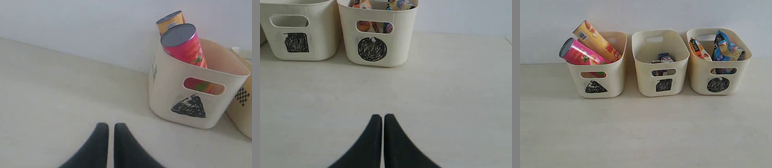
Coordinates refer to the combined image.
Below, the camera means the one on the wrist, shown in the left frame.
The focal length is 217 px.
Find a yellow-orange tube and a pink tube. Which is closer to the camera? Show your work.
Yellow-orange tube: pixel (169, 21), depth ≈ 44.3 cm
Pink tube: pixel (186, 45), depth ≈ 37.5 cm
Comparison: 37.5 < 44.3
Closer to the camera: pink tube
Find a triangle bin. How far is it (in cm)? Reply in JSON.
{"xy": [195, 97], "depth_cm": 40.8}
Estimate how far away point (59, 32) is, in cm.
63.5
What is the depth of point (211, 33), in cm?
57.9
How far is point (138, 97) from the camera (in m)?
0.538
